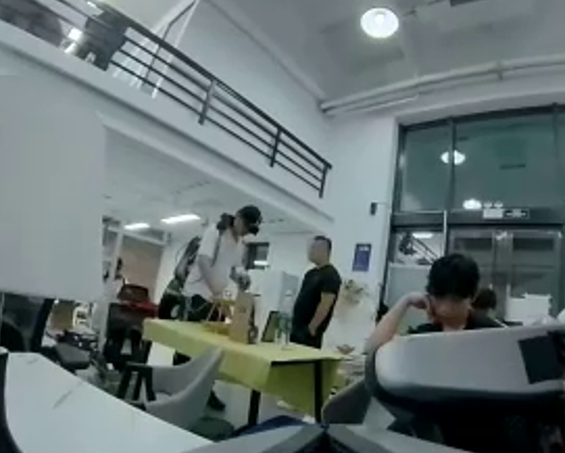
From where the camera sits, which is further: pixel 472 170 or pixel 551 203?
pixel 472 170

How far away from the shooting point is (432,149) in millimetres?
4585

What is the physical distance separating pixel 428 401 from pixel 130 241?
5.99 meters

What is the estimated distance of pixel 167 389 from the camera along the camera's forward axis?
1159 mm

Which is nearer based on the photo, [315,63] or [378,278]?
[378,278]

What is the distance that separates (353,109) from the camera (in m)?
5.22

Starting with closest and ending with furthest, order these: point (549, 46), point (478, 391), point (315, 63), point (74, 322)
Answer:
point (478, 391) < point (74, 322) < point (549, 46) < point (315, 63)

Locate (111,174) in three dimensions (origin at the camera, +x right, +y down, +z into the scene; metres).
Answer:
(-2.233, -0.717, 3.938)

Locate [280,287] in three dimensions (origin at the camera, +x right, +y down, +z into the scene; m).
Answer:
(-0.040, 0.899, 4.613)

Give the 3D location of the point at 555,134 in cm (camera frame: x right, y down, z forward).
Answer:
(375.8, -143.4, 344.6)

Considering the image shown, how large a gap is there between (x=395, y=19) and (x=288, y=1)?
1.66 m

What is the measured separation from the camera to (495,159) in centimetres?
392.2

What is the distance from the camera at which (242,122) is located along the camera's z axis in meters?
4.25

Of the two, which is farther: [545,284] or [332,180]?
[332,180]

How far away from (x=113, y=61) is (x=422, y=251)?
450.9 cm

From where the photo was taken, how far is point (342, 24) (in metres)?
4.38

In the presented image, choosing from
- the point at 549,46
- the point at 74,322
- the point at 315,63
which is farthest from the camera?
the point at 315,63

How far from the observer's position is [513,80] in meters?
3.68

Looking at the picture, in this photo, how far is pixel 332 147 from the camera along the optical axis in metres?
5.51

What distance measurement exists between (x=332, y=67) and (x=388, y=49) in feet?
3.34

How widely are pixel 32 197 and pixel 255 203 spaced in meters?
4.30

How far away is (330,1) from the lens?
4.06 meters

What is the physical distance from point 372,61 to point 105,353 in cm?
556.8
